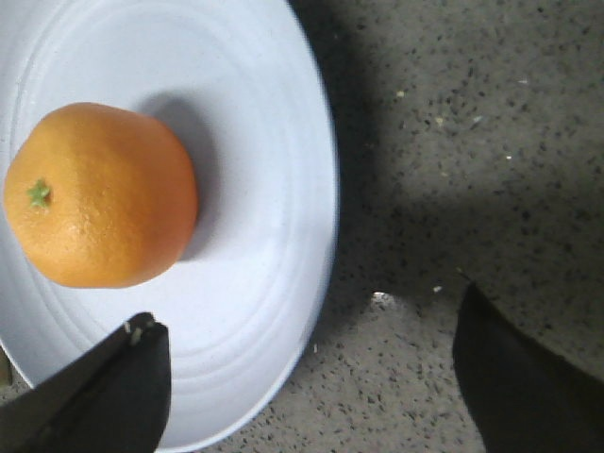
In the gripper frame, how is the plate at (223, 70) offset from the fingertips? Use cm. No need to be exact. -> 3 left, 6 up, 10 forward
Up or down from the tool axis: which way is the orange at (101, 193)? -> up
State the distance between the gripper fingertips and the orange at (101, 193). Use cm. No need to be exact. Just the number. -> 9
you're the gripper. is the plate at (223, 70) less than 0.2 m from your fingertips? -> Yep
